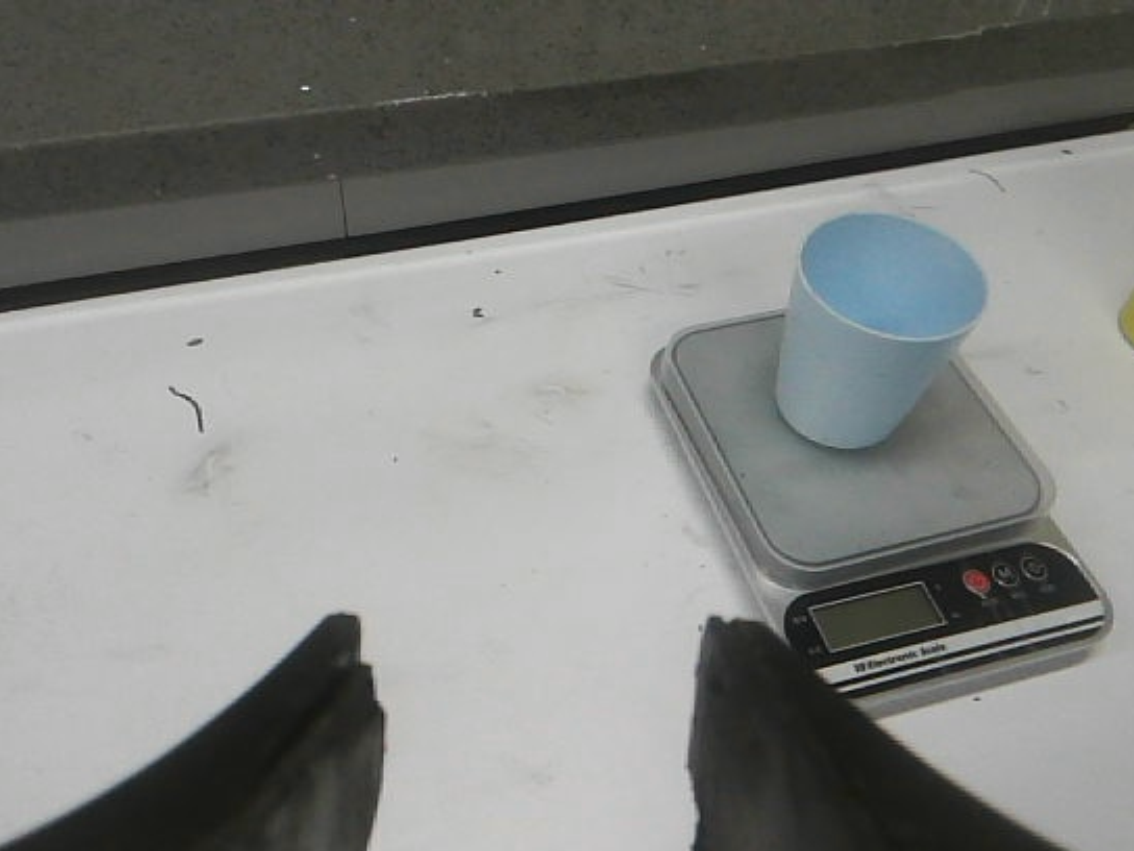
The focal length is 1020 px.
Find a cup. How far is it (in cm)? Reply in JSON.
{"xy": [889, 293], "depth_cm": 44.8}
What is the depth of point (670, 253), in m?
0.592
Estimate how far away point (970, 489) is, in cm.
45.1
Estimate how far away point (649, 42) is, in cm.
55.2
